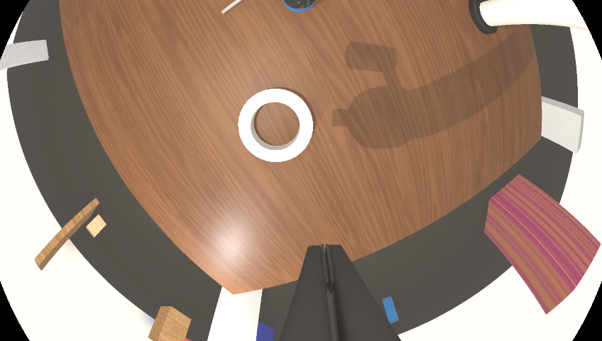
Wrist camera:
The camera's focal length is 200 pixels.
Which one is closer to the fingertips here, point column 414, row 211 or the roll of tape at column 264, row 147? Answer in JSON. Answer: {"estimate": "roll of tape"}
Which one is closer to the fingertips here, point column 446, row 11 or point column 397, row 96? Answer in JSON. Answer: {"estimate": "point column 397, row 96"}
